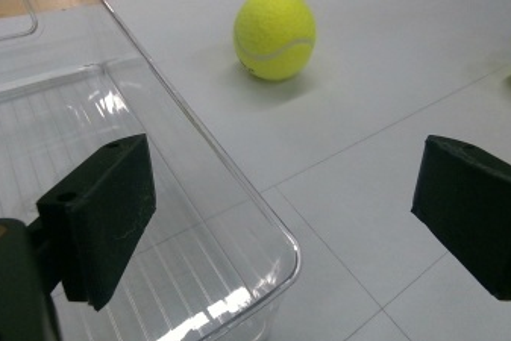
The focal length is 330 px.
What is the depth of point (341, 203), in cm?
20.5
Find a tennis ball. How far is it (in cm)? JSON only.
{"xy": [273, 31], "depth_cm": 23.4}
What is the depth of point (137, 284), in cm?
16.2
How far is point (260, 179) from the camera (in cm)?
21.1
